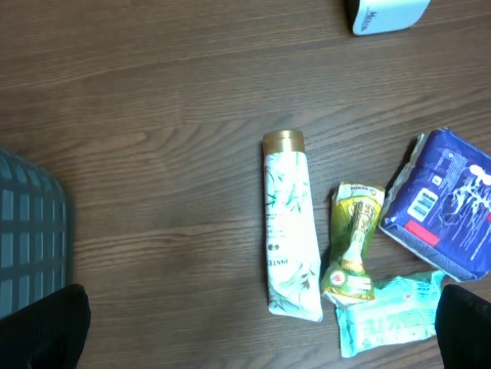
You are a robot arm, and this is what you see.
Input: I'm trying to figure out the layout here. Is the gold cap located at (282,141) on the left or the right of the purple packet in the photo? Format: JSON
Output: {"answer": "left"}
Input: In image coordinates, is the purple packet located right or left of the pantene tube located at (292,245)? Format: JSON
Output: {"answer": "right"}
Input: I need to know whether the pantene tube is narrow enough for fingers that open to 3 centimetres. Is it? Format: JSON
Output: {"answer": false}
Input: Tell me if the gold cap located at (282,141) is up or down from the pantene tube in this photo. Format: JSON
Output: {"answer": "up"}
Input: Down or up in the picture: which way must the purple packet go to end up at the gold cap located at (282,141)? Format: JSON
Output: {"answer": "up"}
